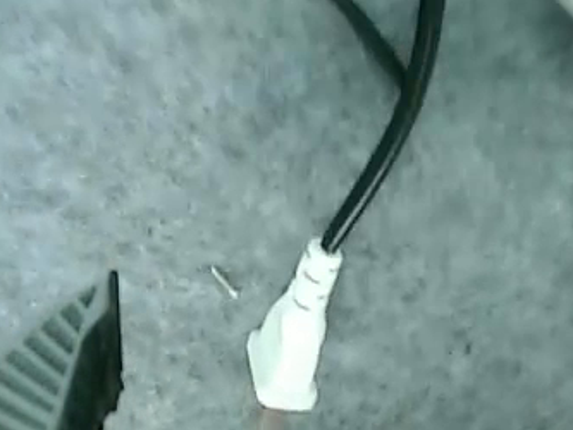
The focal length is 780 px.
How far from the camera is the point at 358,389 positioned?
0.707ft

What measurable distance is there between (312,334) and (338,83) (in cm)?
5.7

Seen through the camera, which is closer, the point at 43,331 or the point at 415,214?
the point at 43,331

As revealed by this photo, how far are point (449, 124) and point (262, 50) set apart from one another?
0.149ft

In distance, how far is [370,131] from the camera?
17.3 centimetres

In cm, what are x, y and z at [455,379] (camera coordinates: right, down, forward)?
(4.4, 4.3, 21.7)

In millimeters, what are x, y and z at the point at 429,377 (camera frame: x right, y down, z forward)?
(37, 43, 216)

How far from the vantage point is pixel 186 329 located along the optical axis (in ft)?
0.647

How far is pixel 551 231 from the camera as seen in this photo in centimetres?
19.4

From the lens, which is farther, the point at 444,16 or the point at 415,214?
the point at 415,214

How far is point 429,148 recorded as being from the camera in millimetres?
177

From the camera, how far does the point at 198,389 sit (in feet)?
0.686

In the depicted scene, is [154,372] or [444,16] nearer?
[444,16]

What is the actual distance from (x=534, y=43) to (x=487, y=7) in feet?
0.045

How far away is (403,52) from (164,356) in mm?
98

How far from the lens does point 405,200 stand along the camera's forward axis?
18.4cm

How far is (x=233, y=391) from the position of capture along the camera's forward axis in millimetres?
211
